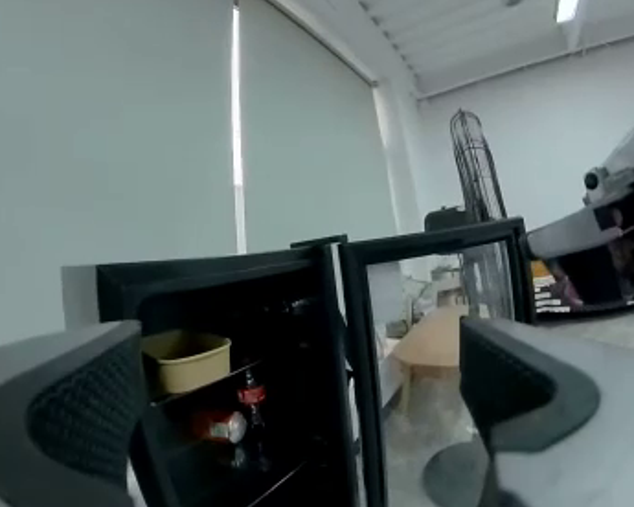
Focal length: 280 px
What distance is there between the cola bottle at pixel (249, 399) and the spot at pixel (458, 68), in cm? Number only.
354
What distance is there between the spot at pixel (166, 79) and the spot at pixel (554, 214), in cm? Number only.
342
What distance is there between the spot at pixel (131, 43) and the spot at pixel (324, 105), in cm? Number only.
123
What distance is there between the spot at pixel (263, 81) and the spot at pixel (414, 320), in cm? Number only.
129
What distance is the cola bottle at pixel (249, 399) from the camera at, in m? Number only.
0.56
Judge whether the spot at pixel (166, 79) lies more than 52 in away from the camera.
no
